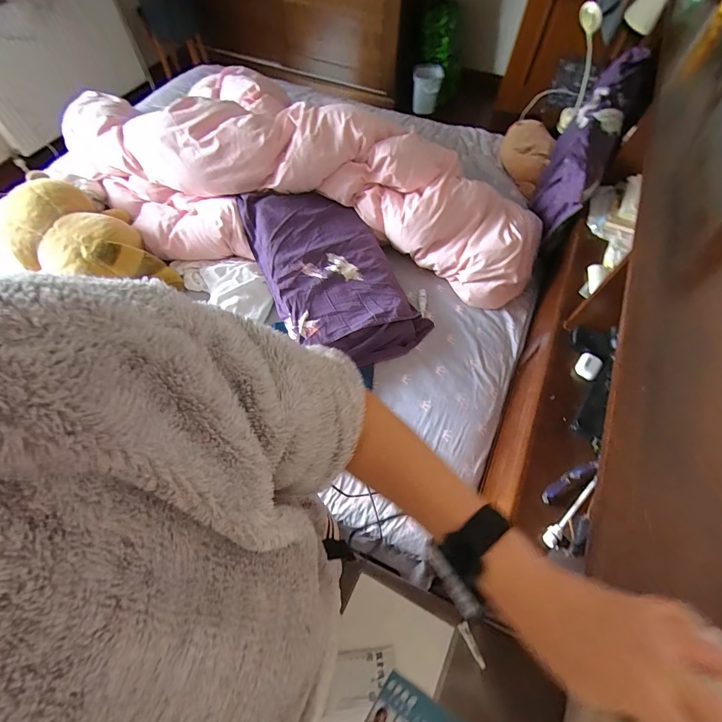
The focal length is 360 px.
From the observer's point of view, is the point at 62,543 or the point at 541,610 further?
the point at 541,610

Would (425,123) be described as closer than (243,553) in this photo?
No

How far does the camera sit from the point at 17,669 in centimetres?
12.6

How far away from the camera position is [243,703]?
19.5 centimetres

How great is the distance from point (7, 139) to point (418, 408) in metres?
2.57

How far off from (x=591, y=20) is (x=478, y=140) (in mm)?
511

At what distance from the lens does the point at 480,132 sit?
162.6 centimetres

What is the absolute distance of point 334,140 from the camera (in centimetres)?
107.0

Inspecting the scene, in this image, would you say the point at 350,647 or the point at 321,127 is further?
the point at 321,127

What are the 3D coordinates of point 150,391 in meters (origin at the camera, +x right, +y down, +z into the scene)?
(-0.091, 0.013, 0.154)

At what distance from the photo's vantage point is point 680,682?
0.22m

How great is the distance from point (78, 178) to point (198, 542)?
60.48 inches

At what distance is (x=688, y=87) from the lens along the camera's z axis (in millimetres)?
1004

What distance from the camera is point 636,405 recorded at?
0.42 metres

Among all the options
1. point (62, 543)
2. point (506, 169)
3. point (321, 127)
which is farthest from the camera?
point (506, 169)

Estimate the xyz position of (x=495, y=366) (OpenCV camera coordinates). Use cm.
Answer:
(39.2, 1.5, 105.0)

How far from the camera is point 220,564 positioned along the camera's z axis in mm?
200

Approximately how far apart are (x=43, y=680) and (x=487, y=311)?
117.0 cm

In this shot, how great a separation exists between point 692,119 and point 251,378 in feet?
4.51

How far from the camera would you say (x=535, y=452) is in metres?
0.71

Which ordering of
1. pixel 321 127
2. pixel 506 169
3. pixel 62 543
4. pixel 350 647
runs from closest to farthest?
pixel 62 543, pixel 350 647, pixel 321 127, pixel 506 169

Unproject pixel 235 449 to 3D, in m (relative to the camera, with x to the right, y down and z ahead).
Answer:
(-0.061, 0.044, 0.176)

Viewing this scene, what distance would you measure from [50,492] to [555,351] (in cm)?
90.8
